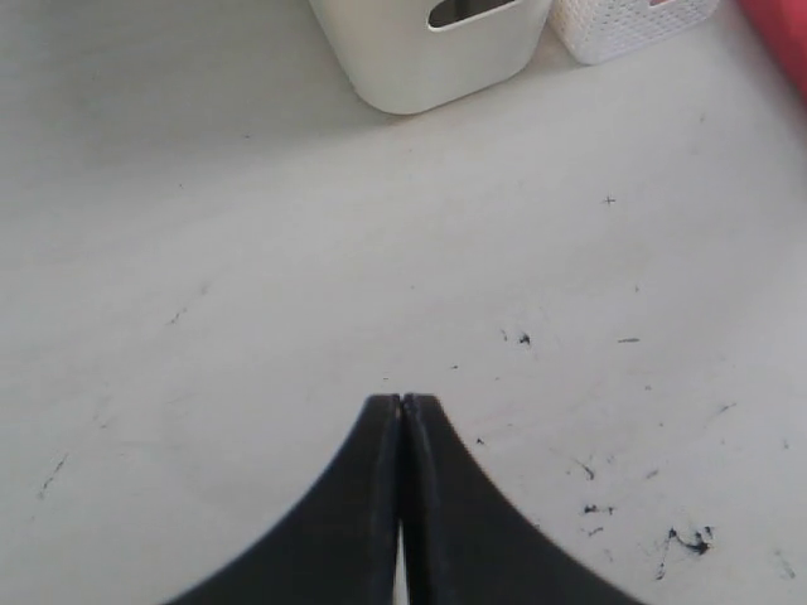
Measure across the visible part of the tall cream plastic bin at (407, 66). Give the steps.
True size ≈ 14.7 cm
Edge pixels: (338, 57), (530, 57)
Size in pixels = 530 - 338 = 192 px
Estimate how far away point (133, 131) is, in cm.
48.9
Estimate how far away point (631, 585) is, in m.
0.358
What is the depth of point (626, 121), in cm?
48.0
